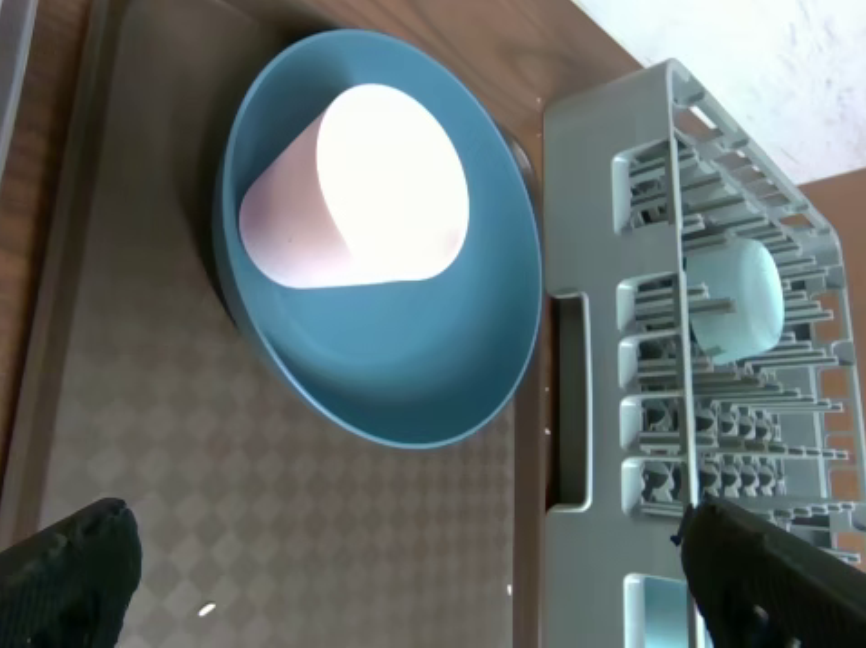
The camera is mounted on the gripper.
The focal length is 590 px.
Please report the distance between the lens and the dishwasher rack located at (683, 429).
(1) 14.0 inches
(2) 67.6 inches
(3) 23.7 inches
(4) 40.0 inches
(1) 14.0 inches
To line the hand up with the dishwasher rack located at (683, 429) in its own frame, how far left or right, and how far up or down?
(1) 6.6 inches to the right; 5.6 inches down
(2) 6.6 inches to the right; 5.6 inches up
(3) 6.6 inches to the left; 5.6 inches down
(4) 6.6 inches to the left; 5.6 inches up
(1) 6.6 inches to the right; 5.6 inches down
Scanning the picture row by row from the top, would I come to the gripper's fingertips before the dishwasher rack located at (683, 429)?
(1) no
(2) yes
(1) no
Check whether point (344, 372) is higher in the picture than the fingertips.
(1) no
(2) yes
(2) yes
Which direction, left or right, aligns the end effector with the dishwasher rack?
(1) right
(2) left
(1) right
